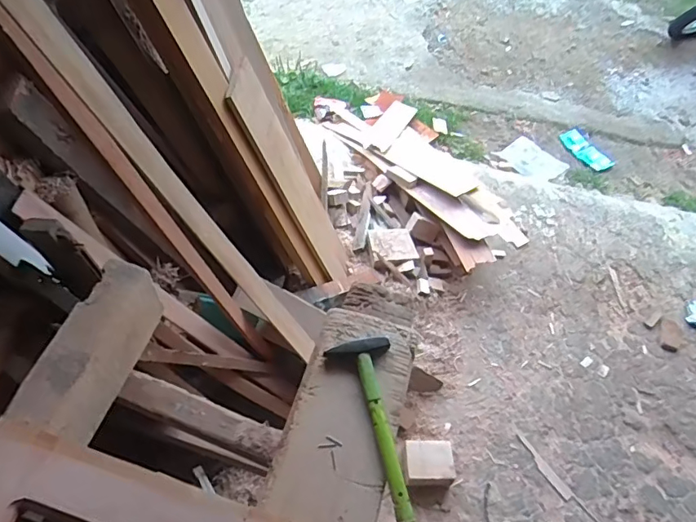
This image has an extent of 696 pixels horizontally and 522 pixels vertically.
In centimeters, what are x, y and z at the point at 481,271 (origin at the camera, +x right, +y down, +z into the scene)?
(43.2, 3.3, 163.4)

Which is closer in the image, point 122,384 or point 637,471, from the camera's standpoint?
point 122,384

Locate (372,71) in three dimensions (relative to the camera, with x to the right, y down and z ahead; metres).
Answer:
(0.114, -0.883, 2.357)

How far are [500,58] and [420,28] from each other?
1.413 feet

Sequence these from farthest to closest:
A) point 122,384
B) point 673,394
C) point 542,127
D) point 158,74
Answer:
point 542,127
point 673,394
point 158,74
point 122,384

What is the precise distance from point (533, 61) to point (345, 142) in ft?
4.126

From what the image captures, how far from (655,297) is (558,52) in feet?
4.976

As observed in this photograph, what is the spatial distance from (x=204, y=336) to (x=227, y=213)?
38.2 cm

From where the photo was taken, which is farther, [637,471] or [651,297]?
[651,297]

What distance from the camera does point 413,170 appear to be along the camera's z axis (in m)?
1.730

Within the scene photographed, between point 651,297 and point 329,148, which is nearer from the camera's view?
point 651,297

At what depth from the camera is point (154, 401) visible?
0.751m

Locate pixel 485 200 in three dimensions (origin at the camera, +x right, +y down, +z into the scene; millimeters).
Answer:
(440, -194, 1615)

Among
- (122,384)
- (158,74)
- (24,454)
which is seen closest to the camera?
(24,454)

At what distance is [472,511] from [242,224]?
0.918 metres

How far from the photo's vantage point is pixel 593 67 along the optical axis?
251.1 cm

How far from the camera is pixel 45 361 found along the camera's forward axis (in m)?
0.639

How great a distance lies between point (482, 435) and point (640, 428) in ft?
1.444

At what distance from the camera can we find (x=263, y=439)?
0.732 meters

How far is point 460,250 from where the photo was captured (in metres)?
1.491

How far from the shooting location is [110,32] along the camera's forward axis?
3.017ft

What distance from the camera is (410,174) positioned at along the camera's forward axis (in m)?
1.703

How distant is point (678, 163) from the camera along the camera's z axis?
2085mm
